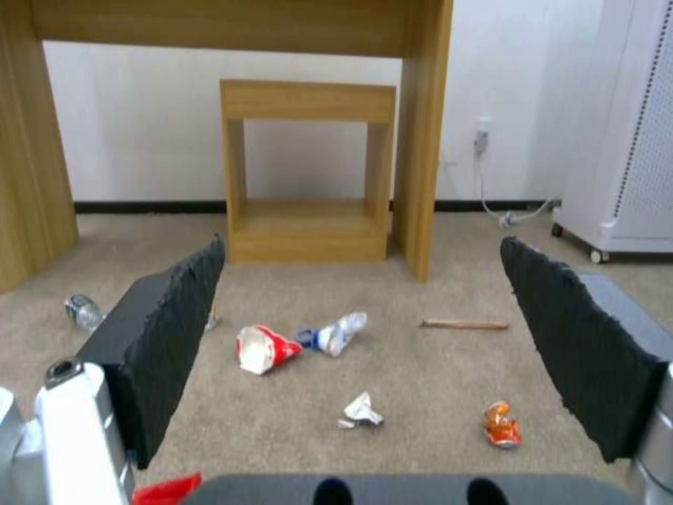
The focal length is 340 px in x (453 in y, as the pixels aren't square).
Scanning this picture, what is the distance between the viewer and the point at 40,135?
1154 millimetres

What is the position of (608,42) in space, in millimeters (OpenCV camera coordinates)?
(1047, -610, 1278)

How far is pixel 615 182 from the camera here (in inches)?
49.64

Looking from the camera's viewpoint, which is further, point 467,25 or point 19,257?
point 467,25

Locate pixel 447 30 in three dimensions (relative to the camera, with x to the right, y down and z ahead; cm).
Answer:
(31.8, -48.3, 96.1)

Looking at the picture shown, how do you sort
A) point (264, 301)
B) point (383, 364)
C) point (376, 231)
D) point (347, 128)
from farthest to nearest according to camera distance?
point (347, 128) → point (376, 231) → point (264, 301) → point (383, 364)

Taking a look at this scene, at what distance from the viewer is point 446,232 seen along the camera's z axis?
5.119ft

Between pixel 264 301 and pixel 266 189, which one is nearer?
pixel 264 301

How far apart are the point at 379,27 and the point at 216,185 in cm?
92.3

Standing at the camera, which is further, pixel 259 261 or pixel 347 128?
pixel 347 128

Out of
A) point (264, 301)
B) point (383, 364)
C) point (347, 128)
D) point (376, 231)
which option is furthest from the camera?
point (347, 128)

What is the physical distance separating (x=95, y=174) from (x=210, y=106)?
0.589 m

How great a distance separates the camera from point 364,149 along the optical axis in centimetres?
165.5

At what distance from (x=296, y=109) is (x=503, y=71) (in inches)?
45.37

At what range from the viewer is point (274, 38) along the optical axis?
122.9 centimetres

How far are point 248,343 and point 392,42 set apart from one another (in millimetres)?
1003

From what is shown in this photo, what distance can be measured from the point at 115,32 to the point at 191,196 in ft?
1.950

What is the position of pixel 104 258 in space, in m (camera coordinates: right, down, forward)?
(-0.870, 0.017, 1.228)

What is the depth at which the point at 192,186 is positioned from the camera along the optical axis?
5.273 feet

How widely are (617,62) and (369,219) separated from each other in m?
1.033

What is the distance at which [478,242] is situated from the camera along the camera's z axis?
4.869ft

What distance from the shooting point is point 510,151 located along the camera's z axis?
1.765m

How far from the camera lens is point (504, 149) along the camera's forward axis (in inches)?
69.29
